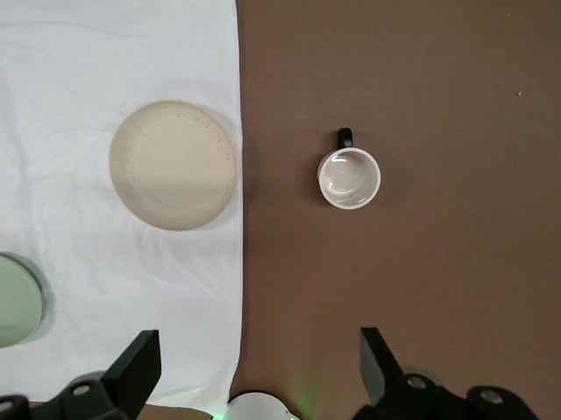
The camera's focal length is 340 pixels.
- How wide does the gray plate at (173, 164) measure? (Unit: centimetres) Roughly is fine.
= 23
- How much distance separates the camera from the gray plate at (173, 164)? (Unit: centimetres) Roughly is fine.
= 60
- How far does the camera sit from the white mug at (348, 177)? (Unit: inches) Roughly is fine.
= 24
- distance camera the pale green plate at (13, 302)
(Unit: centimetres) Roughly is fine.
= 67
